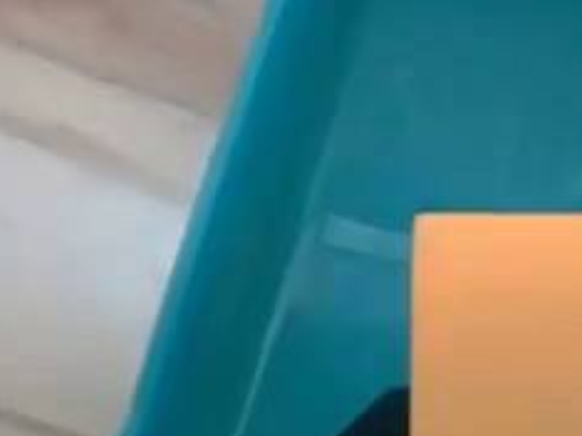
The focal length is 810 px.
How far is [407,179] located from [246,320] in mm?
51

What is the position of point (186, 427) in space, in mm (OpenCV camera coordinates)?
(-20, 43, 169)

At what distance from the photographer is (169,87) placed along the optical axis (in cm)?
20.4

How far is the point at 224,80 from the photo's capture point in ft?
0.669

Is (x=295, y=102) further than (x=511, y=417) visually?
Yes

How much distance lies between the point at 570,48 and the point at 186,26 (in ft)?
0.311

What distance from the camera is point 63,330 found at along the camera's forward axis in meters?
0.193

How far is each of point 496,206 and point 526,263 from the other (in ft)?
0.378

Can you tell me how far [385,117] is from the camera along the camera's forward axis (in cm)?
19.9

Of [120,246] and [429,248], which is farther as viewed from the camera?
[120,246]

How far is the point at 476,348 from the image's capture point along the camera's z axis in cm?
7.8

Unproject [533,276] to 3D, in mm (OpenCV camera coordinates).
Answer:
(25, 6, 80)

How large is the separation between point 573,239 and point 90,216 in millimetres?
138

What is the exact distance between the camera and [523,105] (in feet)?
0.648

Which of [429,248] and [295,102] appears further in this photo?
[295,102]

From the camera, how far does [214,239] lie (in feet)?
0.499

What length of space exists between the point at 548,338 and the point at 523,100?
132 mm

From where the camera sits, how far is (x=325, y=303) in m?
0.190

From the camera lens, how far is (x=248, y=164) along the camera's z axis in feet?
0.531

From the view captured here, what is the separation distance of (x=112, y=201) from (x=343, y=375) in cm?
6.6

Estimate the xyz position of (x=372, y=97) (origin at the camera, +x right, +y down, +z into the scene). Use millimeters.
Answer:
(21, -29, 200)
